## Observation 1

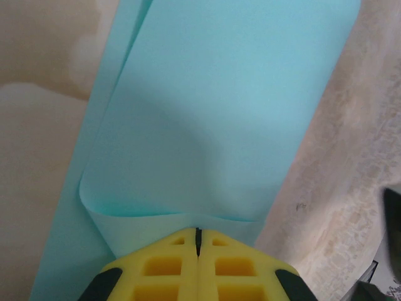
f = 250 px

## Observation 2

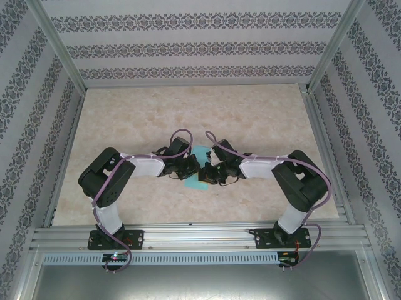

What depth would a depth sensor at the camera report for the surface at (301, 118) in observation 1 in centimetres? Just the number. 11.9
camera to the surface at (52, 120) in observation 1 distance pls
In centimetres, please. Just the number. 5.2
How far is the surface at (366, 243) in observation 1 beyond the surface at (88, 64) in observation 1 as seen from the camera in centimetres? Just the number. 31.5
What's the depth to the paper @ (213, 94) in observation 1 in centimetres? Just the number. 7.8
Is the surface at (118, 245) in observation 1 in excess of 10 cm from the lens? no
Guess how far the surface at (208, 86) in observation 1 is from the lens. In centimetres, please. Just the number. 7.6
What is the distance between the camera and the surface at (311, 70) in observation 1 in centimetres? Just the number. 11.0
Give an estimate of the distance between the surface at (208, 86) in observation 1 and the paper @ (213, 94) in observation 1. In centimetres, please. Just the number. 0.3
